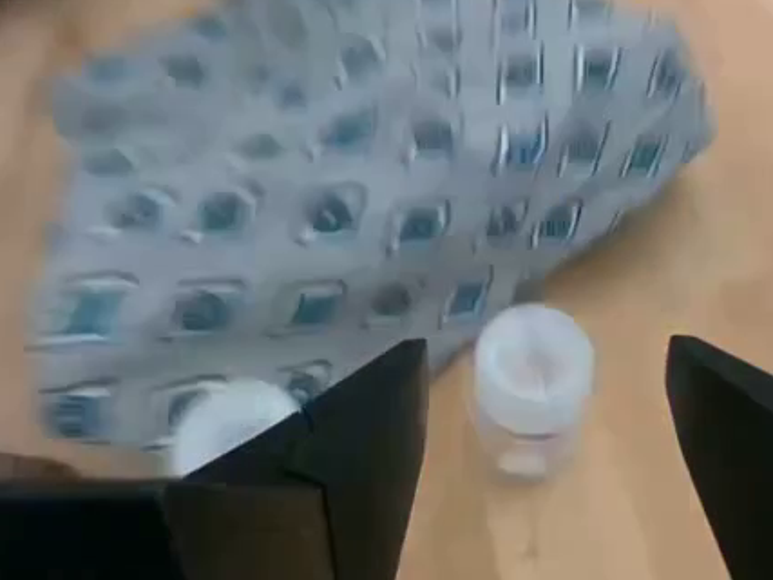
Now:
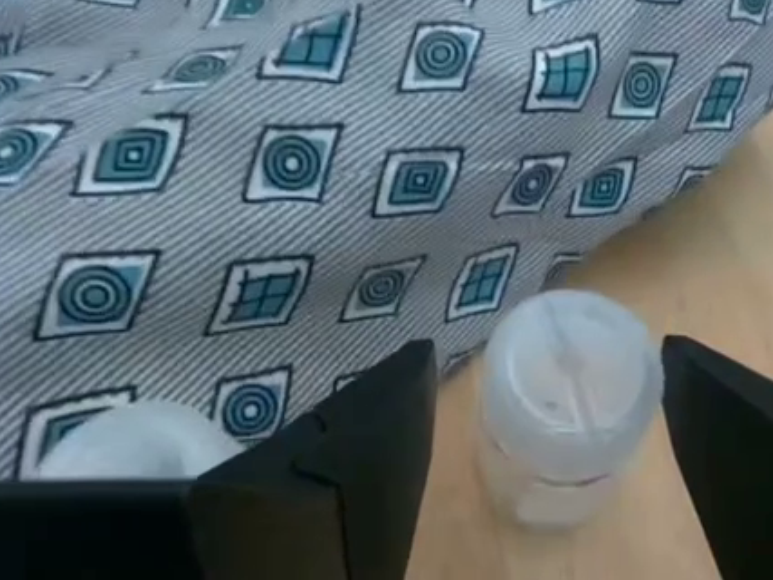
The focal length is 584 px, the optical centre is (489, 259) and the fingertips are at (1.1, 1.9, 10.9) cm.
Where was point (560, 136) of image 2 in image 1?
[522, 189]
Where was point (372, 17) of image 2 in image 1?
[385, 108]
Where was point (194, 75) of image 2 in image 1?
[258, 153]
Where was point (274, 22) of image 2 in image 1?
[312, 113]
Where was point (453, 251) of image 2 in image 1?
[445, 274]
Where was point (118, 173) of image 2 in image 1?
[210, 225]
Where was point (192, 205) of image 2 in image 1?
[262, 247]
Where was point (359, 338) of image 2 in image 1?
[378, 338]
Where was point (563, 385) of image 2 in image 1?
[528, 370]
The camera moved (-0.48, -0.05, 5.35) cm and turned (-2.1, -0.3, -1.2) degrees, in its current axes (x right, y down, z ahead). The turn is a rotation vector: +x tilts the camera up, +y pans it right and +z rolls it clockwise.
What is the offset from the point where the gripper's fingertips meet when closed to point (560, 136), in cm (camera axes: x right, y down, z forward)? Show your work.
Same point in image 1: (522, 189)
Lens distortion: small
Corrected for the turn = (522, 189) rotated by (2.1, 0.3, 1.2) degrees = (527, 168)
Parallax in x = 527 − 560 = -33 px
Pixels from centre = 527 − 489 = 38 px
Depth = (focal length × move right − pixels from centre × move ahead) ÷ parallax = (584 × (-0.48) − 38 × 5.35) ÷ (-33) = (-280.32 − 203.3) ÷ (-33) = -483.62 ÷ (-33) = 14.7 cm
Right of the camera = (x − centre x) × depth ÷ focal length = (560 − 489) × 14.7 ÷ 584 = 1.8 cm
Down from the camera = (y − centre y) × depth ÷ focal length = (136 − 259) × 14.7 ÷ 584 = -3.1 cm
From the fingertips = (right, down, depth) − fingertips = (1.8, -3.1, 14.7) − (1.1, 1.9, 10.9) = (0.7, -5.0, 3.8) cm
If I closed now, would that point be between the fingertips? no
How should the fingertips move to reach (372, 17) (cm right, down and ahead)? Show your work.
Same point in image 1: (385, 108)
Lens distortion: small
Corrected for the turn = (385, 108) rotated by (2.1, 0.3, 1.2) degrees = (391, 83)
Parallax in y = 83 − 17 = 66 px
Pixels from centre = 83 − 259 = -176 px
Depth = (focal length × move down − pixels from centre × move ahead) ÷ parallax = (584 × (-0.05) − (-176) × 5.35) ÷ 66 = (-29.2 − (-941.6)) ÷ 66 = 912.4 ÷ 66 = 13.8 cm
Right of the camera = (x − centre x) × depth ÷ focal length = (372 − 489) × 13.8 ÷ 584 = -2.8 cm
Down from the camera = (y − centre y) × depth ÷ focal length = (17 − 259) × 13.8 ÷ 584 = -5.7 cm
From the fingertips = (right, down, depth) − fingertips = (-2.8, -5.7, 13.8) − (1.1, 1.9, 10.9) = (-3.9, -7.6, 2.9) cm
If I closed now, would that point be between the fingertips? no
